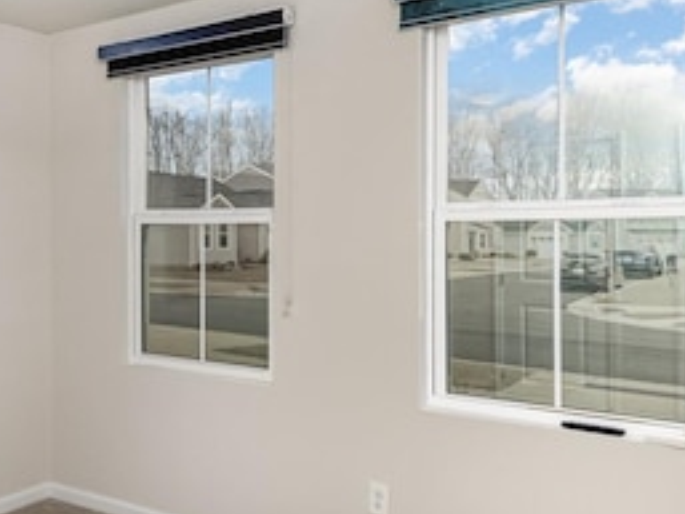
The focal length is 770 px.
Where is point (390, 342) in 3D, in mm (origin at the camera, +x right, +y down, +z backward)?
(162, 327, -3027)

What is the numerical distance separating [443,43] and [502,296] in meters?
0.97

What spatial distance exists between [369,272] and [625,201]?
0.92m

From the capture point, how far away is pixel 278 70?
325 cm

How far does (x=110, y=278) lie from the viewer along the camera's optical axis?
3.76 m

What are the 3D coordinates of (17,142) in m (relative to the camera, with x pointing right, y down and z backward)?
(-1.68, -0.59, -3.72)

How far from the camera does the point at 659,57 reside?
2642 mm

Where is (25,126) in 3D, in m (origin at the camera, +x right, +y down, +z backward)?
(-1.65, -0.68, -3.76)

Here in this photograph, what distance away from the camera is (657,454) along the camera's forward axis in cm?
260

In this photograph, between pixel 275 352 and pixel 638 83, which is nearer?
pixel 638 83

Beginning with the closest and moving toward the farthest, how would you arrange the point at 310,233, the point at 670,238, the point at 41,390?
1. the point at 670,238
2. the point at 310,233
3. the point at 41,390

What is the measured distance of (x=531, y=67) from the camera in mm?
2860

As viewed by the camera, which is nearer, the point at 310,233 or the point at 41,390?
the point at 310,233

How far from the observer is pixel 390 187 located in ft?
9.87

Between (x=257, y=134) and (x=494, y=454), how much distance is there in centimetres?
165

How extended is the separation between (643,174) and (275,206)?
138cm

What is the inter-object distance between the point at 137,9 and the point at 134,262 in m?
1.23

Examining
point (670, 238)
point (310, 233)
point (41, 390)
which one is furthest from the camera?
point (41, 390)

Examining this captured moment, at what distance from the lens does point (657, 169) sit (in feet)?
8.67

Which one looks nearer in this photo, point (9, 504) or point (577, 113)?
point (577, 113)

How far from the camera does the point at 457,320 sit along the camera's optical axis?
3.01 metres

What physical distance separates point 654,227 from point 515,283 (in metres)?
0.49

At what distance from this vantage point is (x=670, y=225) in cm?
262
